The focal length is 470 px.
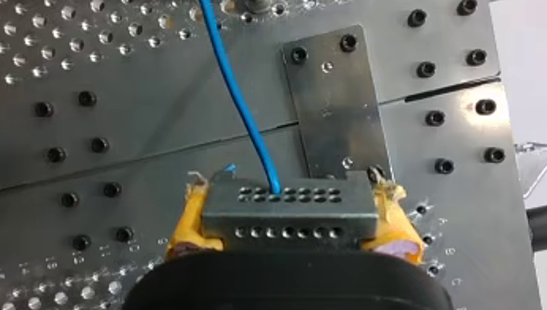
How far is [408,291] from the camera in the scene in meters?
0.08

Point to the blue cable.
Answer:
(231, 86)

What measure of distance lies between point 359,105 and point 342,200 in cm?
18.0

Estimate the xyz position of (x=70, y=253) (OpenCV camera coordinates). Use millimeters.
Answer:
(-138, 67, 325)

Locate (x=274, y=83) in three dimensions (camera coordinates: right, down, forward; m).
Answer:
(0.001, -0.045, 0.300)

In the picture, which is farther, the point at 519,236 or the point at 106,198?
the point at 106,198

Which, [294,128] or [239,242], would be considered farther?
[294,128]

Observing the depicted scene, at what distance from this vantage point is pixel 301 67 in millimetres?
293

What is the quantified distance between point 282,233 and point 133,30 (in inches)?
9.21

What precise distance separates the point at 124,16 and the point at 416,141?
0.20 meters

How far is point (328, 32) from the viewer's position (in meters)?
0.29

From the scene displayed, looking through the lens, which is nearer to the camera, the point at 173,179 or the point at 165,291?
the point at 165,291

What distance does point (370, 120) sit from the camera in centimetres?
29.1

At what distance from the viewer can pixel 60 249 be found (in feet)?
1.07

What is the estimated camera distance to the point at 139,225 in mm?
318

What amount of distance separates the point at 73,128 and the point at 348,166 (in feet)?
0.59

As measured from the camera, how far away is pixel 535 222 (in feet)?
1.05

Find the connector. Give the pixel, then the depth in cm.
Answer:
(275, 187), 12.3 cm

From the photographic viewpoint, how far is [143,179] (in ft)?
1.03
